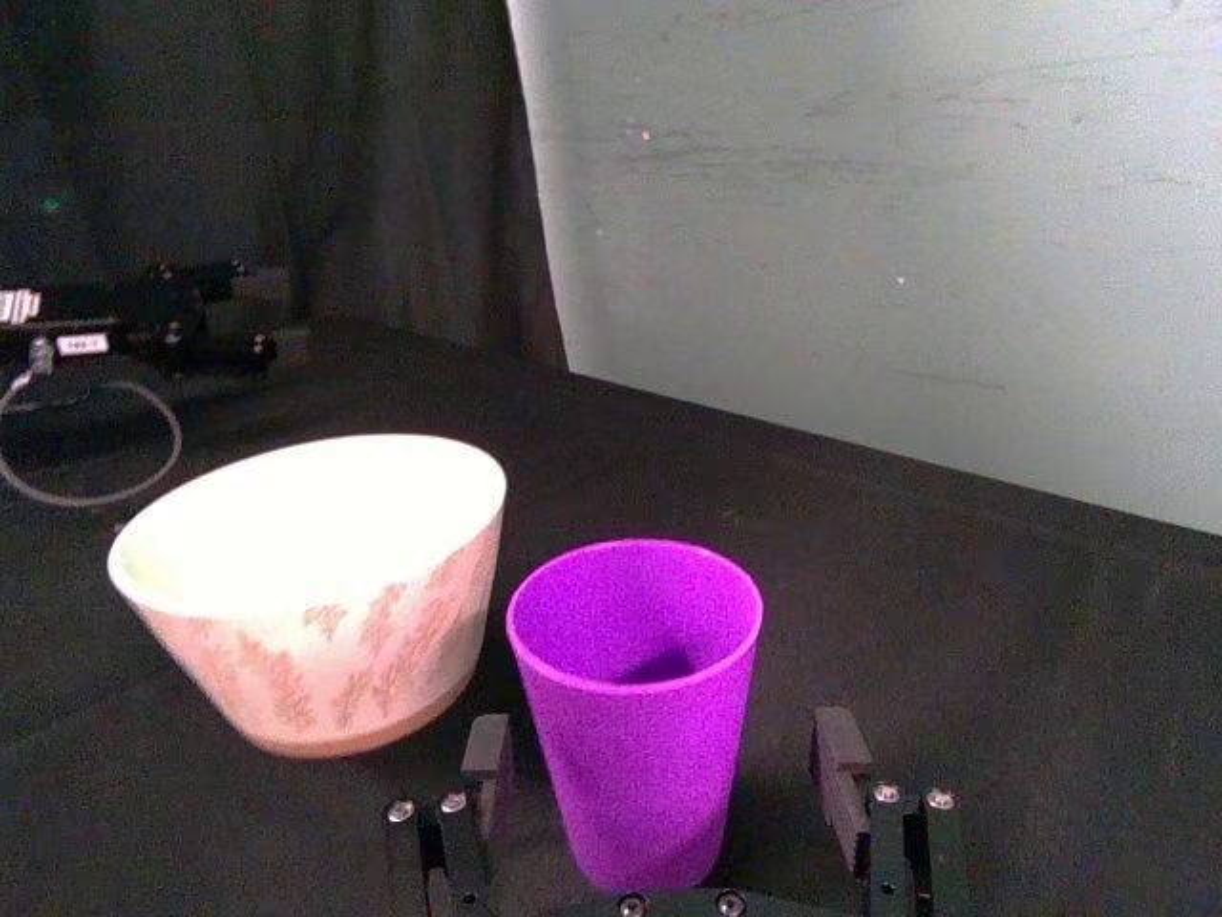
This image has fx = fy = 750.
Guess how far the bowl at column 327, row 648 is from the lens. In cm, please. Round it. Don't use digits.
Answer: twenty-two centimetres
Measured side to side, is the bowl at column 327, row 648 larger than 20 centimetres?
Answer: no
